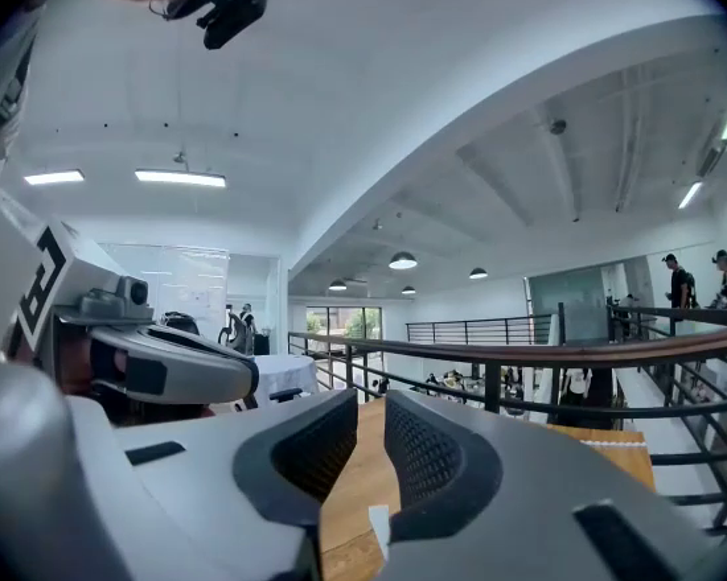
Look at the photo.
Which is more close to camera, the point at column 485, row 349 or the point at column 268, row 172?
the point at column 485, row 349
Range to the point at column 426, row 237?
around 5.70 m
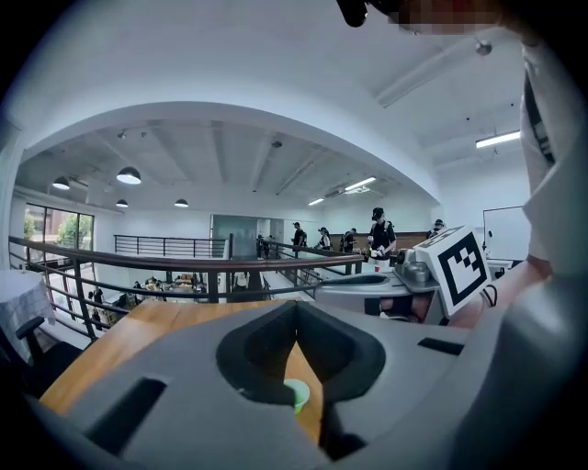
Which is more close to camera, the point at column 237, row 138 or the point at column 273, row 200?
the point at column 237, row 138
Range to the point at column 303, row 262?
around 1.08 m
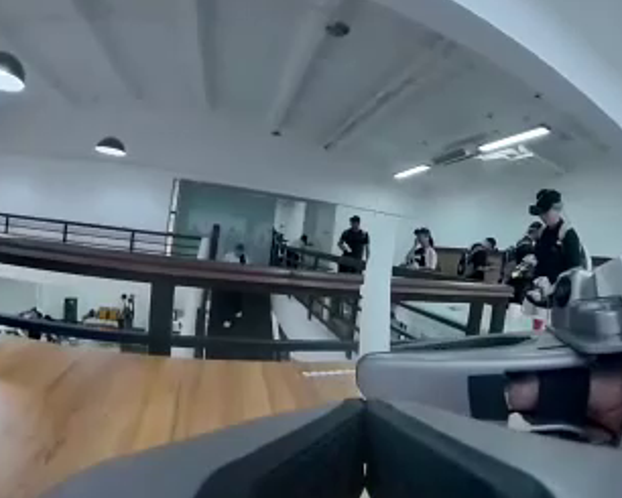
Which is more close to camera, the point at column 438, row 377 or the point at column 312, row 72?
the point at column 438, row 377
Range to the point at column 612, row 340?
around 0.08 m
